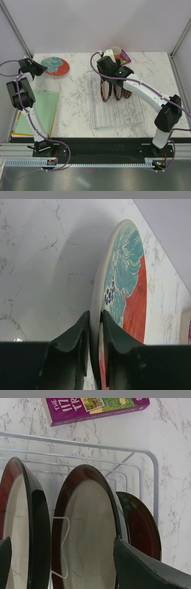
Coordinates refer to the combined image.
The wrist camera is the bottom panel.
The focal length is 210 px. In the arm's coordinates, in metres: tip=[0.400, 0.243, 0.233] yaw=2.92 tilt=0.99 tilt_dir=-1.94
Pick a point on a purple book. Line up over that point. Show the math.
Purple book: pixel (95, 399)
Going straight down, the gripper lands at: (54, 542)
Offset right in the picture ≈ 0.104 m
Offset up in the picture ≈ 0.246 m
Picture right, in the arm's axes = (cos(yaw), sin(yaw)) = (cos(2.92), sin(2.92)) = (-0.976, 0.220)
Picture up, in the arm's axes = (-sin(yaw), cos(yaw)) = (-0.220, -0.976)
Move = offset right × picture right + offset up × picture up = 0.104 × (-0.976, 0.220) + 0.246 × (-0.220, -0.976) = (-0.156, -0.217) m
Target = tip + move = (0.400, 0.243) + (-0.156, -0.217) = (0.244, 0.026) m
Distance to move = √((-0.156)² + (-0.217)²) = 0.267 m
Lined up before moving (within 0.02 m)? 0.267 ≥ 0.02, so no
